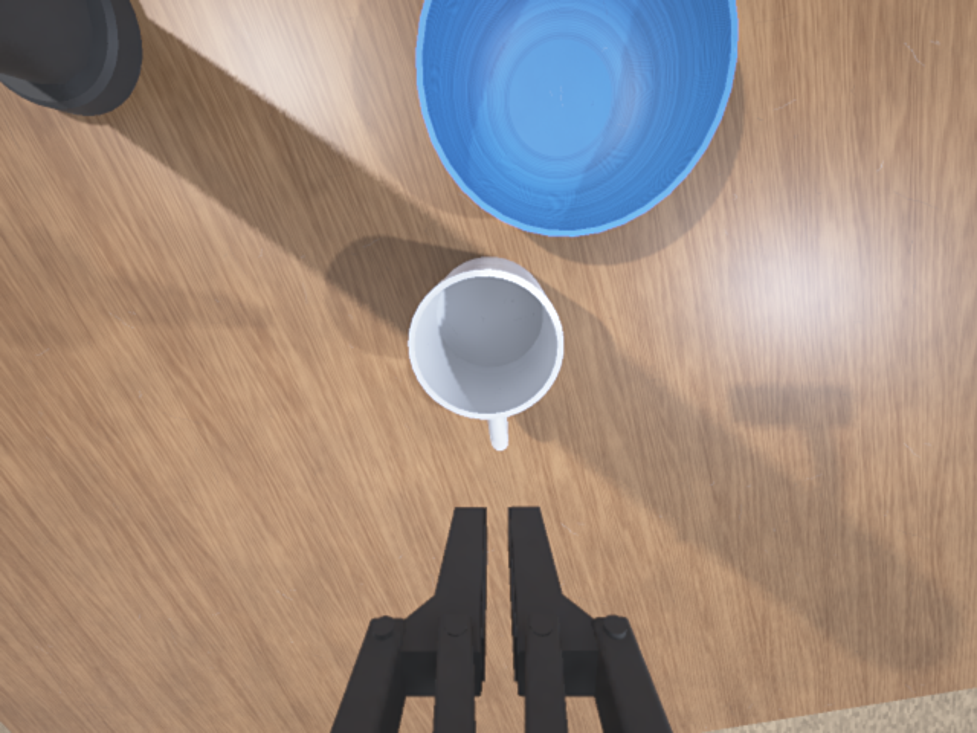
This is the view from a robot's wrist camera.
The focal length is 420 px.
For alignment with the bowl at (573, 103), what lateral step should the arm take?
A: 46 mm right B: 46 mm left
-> A
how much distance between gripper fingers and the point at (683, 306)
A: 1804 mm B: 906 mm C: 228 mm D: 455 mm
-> C
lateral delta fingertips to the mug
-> 6 mm left
